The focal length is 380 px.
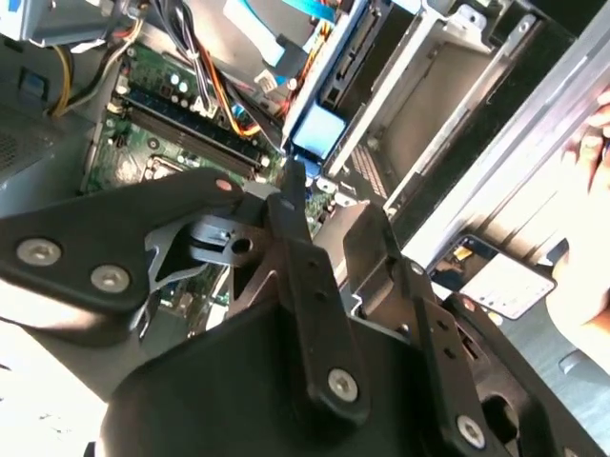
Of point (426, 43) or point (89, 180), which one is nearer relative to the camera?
point (426, 43)

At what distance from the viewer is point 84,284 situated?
6.3cm

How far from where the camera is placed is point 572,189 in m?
0.40

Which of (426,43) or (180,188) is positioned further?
(426,43)

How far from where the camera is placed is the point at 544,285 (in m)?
0.47

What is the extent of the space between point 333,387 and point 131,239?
1.91 inches

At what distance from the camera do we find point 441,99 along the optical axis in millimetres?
285

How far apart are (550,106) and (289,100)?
0.27 m

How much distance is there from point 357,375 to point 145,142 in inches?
14.47

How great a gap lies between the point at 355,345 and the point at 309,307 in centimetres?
1.2

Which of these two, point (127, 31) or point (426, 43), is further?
point (426, 43)

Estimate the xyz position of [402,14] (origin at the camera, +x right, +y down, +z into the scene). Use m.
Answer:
(0.053, -0.113, 0.199)

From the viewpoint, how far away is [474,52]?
0.26 metres

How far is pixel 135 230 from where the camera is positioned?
79mm

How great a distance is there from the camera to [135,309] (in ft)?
0.21

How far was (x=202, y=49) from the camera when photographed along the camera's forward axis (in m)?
0.28

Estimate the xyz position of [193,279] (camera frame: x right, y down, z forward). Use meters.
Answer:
(-0.136, 0.066, 0.463)

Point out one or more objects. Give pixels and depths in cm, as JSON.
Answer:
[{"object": "disk", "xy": [319, 129], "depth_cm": 22.6}]
